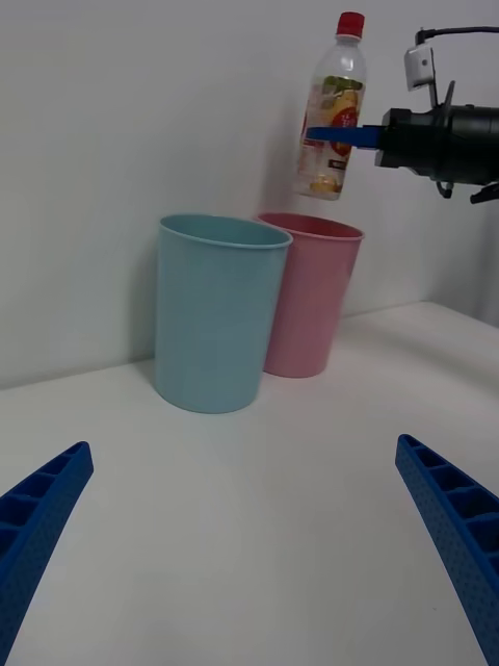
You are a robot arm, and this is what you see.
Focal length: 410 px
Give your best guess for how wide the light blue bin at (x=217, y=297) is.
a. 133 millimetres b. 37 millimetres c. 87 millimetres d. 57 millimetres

a

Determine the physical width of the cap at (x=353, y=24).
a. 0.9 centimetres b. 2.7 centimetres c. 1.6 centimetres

b

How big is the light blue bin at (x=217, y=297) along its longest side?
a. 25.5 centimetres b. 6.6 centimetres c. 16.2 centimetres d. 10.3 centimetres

a

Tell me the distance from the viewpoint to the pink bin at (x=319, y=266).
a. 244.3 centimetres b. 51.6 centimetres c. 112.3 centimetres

b

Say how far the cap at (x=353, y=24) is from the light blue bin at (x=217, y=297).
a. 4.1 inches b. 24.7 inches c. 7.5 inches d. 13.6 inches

d

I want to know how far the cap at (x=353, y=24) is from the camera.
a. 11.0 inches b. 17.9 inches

b

